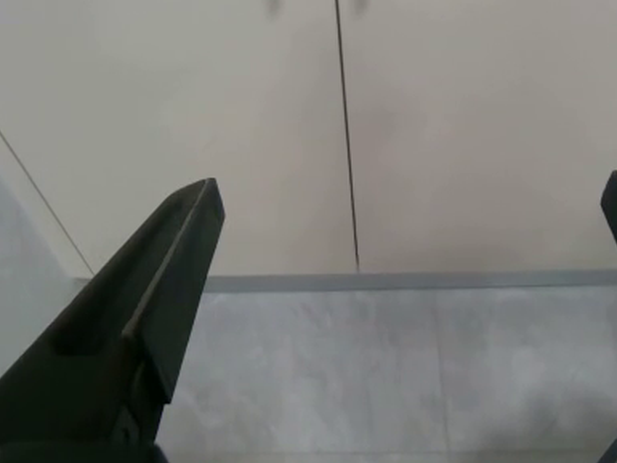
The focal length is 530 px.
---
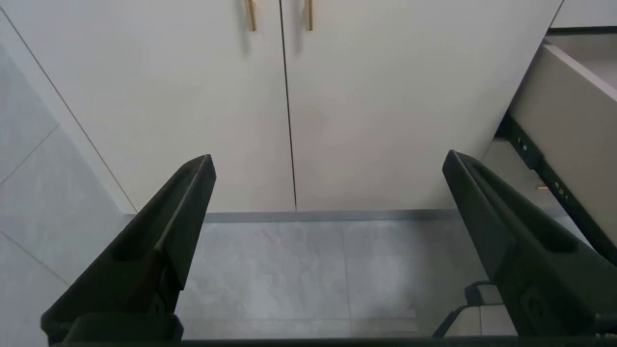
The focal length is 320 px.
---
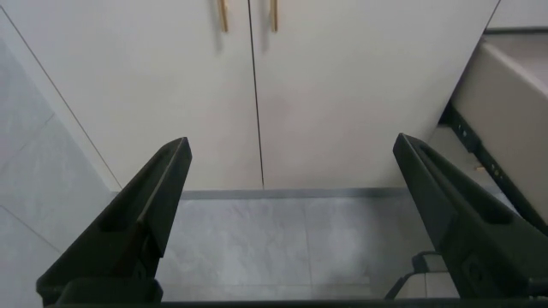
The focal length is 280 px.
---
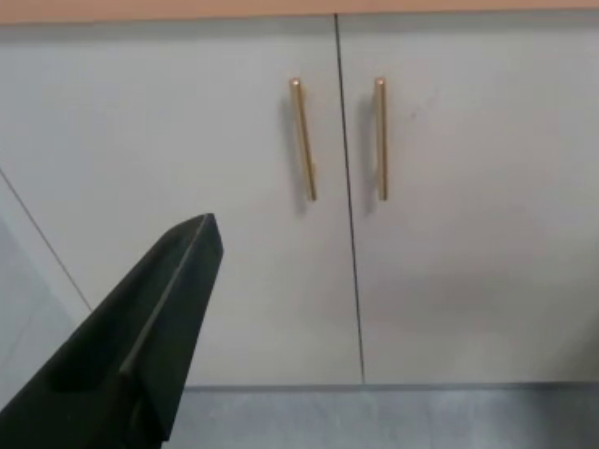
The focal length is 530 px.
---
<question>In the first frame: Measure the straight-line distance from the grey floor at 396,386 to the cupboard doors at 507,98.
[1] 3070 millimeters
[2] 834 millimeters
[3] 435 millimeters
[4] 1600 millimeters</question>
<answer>[3]</answer>
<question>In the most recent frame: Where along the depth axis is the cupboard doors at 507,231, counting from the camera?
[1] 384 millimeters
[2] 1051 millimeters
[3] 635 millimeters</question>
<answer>[3]</answer>
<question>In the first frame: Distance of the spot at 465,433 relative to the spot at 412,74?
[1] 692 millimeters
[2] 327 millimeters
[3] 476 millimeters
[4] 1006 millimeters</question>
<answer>[3]</answer>
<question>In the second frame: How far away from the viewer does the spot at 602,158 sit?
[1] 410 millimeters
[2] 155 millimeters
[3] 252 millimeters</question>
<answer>[1]</answer>
